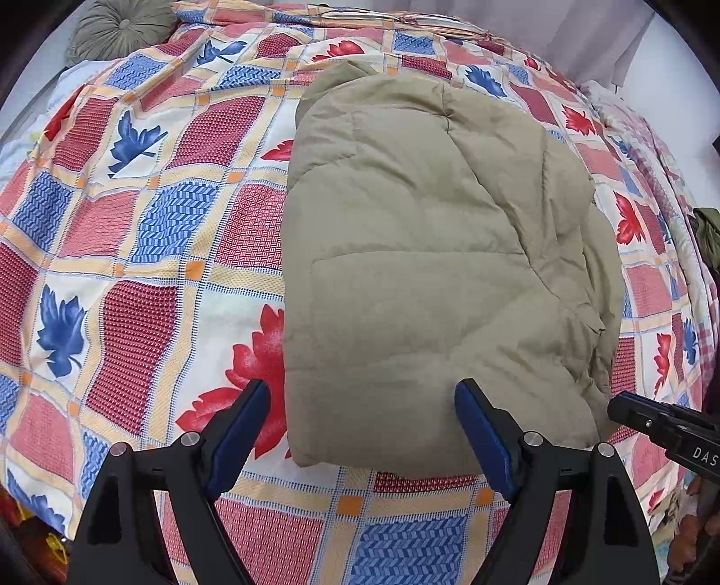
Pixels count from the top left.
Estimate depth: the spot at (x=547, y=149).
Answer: About 0.161 m.
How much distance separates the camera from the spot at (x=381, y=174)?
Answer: About 0.151 m.
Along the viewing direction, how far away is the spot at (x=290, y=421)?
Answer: About 0.147 m.
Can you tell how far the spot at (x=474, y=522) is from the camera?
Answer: About 0.178 m.
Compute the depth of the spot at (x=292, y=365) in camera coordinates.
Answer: About 0.151 m.
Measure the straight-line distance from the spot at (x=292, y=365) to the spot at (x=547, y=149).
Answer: About 0.249 m.
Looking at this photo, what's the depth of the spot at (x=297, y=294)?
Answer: About 0.155 m.
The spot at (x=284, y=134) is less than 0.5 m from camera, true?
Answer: Yep.
